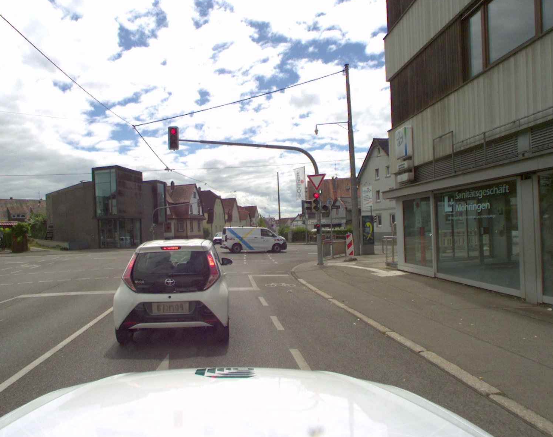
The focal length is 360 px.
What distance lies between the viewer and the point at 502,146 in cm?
791

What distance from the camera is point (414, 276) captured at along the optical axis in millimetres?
10798

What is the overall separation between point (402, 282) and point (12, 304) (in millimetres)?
9837

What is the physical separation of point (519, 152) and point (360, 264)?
331 inches

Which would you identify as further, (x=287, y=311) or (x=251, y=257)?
(x=251, y=257)

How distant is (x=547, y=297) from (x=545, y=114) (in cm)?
304

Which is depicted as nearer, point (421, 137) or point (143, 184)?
point (421, 137)

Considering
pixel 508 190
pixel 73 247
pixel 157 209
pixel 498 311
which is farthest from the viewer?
pixel 157 209

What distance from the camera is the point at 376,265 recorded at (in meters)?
14.3

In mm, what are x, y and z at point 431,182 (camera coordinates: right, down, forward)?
(3734, -866, 9770)

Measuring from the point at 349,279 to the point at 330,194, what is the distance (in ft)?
238

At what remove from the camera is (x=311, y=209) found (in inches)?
3201

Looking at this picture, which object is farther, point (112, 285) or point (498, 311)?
point (112, 285)

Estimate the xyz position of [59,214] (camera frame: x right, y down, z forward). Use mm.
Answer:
(-29436, -582, 44669)

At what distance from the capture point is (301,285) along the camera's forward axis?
10.8 m

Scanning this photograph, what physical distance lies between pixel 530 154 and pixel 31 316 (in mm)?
9451

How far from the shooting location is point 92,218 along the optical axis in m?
41.0

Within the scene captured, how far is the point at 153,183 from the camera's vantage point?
164ft

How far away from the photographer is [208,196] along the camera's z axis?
255 feet

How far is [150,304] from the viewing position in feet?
15.1

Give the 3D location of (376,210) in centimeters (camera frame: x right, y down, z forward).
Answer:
(1234, -98, 4913)

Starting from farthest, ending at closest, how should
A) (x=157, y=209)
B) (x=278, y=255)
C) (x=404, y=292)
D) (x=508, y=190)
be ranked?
1. (x=157, y=209)
2. (x=278, y=255)
3. (x=404, y=292)
4. (x=508, y=190)

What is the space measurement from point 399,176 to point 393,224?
2431 mm
